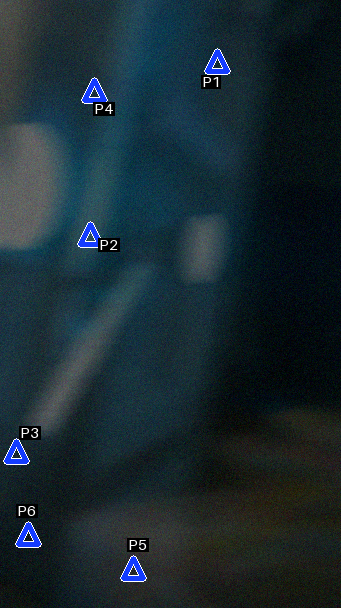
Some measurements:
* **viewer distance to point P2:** 4.8 ft
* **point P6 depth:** 4.9 ft
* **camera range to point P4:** 4.7 ft
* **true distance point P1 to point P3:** 3.2 ft
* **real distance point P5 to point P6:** 0.8 ft
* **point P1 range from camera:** 4.5 ft
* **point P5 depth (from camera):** 4.7 ft
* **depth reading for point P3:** 4.8 ft
